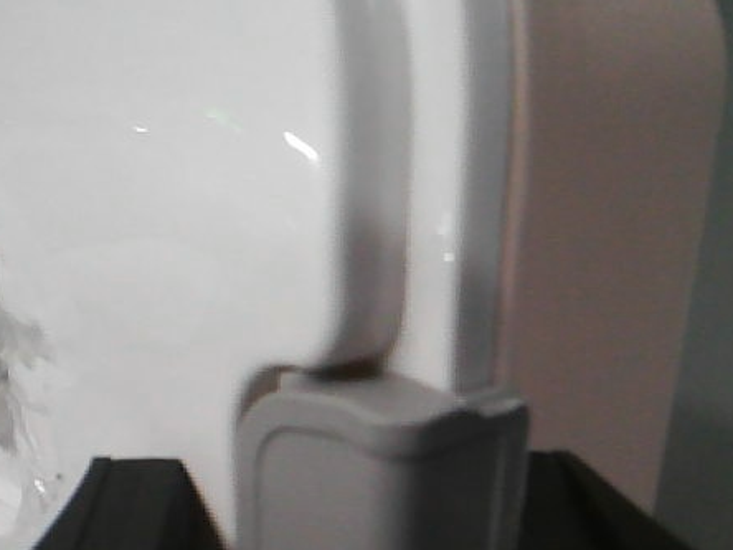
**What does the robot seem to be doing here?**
It seems to be handling or moving in close to something right up against a shiny surface.

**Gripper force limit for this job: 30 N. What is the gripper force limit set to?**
The gripper force limit is set to 30 N.

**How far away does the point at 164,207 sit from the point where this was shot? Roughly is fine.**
100mm

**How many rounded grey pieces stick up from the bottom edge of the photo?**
Just one

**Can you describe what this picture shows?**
It is a blurry close-up of a glossy white surface with a rounded edge, a grey piece at the bottom between two dark shapes, and a pinkish-brown strip on the right.

